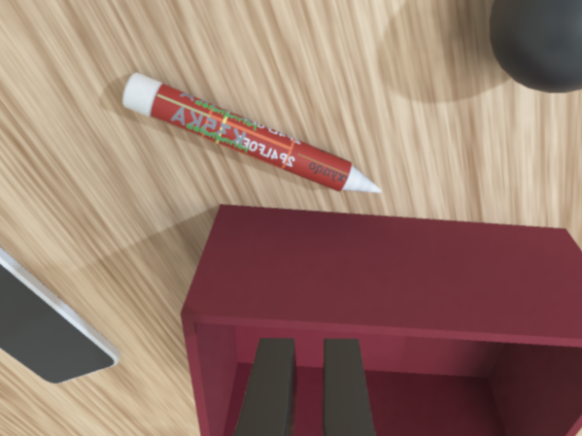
how much deeper in the frame is the phone at pixel (5,302) than the marker at pixel (242,135)
A rough figure will do.
approximately 3 inches

The ball at pixel (569,32) closer than the bin at pixel (414,299)?
yes

Is the surface at (119,1) farther from the camera than the surface at (2,236)?
no

how far is the surface at (520,186) from the bin at pixel (414,299) in real life
A rough figure will do.
approximately 4 inches

